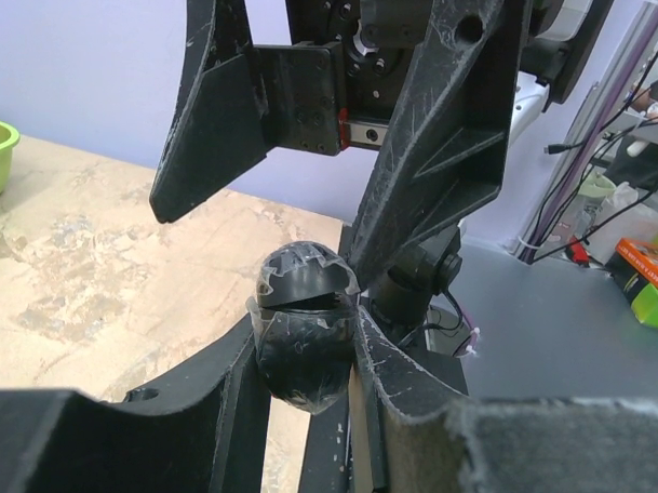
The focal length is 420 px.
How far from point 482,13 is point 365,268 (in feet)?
0.258

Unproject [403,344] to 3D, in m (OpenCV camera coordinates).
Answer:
(0.085, 0.111, 0.480)

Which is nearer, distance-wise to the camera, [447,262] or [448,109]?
[448,109]

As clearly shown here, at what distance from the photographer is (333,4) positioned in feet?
0.581

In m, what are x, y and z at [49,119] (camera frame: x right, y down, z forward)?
(-0.499, -0.226, 0.749)

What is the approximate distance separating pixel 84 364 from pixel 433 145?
37.5 centimetres

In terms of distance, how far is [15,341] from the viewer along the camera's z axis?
38.0cm

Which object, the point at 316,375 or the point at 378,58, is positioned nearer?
the point at 316,375

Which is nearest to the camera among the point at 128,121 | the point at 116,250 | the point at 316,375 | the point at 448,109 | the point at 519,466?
the point at 519,466

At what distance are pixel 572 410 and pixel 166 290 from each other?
49.4cm

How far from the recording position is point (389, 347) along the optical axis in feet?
0.331

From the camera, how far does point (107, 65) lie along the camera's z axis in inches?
27.07

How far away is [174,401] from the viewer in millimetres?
67

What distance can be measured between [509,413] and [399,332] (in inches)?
18.62

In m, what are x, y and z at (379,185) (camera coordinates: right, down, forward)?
(0.015, -0.018, 0.122)

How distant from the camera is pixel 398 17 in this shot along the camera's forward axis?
5.99 inches

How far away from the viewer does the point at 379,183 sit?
122 mm

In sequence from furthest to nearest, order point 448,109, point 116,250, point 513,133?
point 116,250 → point 513,133 → point 448,109

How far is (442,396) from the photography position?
71 mm

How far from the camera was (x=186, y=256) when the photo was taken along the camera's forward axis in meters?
0.543

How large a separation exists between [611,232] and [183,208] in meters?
0.841

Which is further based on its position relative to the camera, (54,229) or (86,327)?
(54,229)

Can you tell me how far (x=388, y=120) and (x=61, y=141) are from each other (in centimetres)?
78.2
